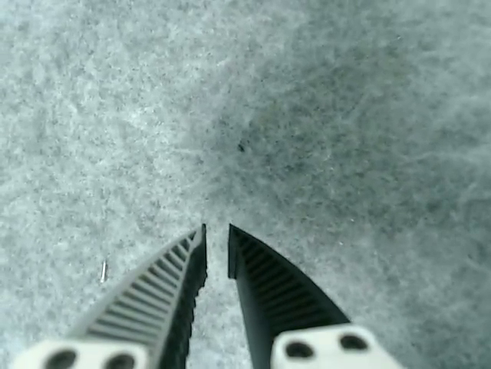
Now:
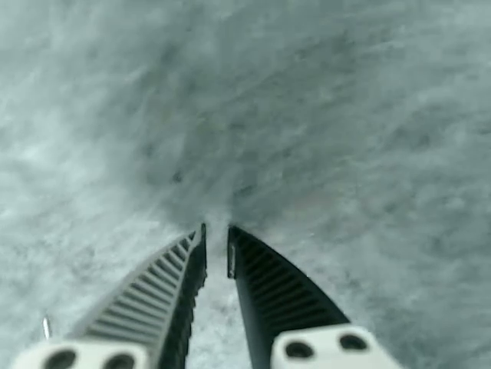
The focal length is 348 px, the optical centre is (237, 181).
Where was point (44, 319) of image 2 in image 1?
[101, 267]
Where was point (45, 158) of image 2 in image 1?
[142, 119]
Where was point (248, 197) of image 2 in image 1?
[300, 175]
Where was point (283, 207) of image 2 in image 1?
[329, 190]
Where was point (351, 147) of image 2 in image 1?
[398, 140]
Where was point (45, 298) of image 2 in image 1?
[107, 246]
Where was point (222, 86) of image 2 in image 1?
[291, 75]
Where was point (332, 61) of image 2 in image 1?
[386, 64]
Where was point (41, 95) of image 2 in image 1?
[153, 69]
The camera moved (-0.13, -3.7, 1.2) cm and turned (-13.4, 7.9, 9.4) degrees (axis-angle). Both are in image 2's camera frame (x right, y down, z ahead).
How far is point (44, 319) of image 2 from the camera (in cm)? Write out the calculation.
Match in image 1: (101, 267)
Lens distortion: small
With the camera's turn undone = (101, 267) rotated by (13.4, -7.9, -9.4) degrees = (59, 212)
Parallax in y = 212 - 319 = -107 px
Pixels from centre = 212 - 181 = 31 px
Depth = (focal length × move down - pixels from centre × move ahead) / parallax = (348 × (-3.7) - 31 × 1.2) / (-107) = (-1287.6 - 37.2) / (-107) = -1324.8 / (-107) = 12.4 cm
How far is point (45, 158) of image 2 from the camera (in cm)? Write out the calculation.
Match in image 1: (142, 119)
Lens distortion: small
With the camera's turn undone = (142, 119) rotated by (13.4, -7.9, -9.4) degrees = (62, 47)
Parallax in y = 47 - 158 = -111 px
Pixels from centre = 47 - 181 = -134 px
Depth = (focal length × move down - pixels from centre × move ahead) / parallax = (348 × (-3.7) - (-134) × 1.2) / (-111) = (-1287.6 - (-160.8)) / (-111) = -1126.8 / (-111) = 10.2 cm
